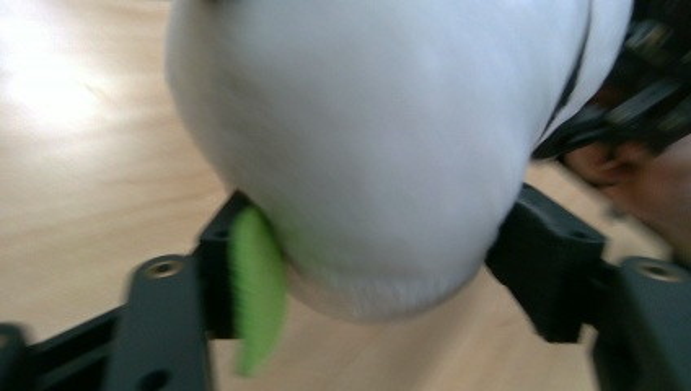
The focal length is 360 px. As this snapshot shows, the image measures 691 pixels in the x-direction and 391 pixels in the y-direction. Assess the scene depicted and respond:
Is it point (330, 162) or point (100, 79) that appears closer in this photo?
point (330, 162)

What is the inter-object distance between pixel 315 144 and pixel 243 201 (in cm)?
2.9

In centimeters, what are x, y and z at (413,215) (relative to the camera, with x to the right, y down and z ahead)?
(1.4, 0.4, 7.6)

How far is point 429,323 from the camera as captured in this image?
228 millimetres

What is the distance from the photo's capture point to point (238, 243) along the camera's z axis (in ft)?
0.25

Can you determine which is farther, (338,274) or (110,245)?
(110,245)

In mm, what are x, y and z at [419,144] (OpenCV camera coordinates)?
(15, -10, 70)

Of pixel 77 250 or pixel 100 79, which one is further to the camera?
pixel 100 79

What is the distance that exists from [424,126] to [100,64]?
31.0 cm

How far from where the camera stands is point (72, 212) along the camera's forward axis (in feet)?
0.62

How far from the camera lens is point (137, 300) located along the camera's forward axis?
0.06 meters

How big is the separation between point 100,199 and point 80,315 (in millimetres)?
70

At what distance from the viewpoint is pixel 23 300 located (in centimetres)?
15.3

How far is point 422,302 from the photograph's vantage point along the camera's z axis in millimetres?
87

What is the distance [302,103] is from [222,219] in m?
0.04

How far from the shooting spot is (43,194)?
7.43 inches

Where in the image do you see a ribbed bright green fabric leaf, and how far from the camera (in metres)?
(255, 285), 0.074 metres

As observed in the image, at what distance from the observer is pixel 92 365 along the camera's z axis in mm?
61
